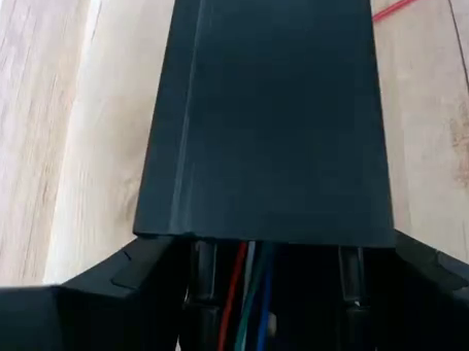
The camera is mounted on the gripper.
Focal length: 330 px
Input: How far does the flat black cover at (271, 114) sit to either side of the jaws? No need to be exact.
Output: About 3 millimeters left.
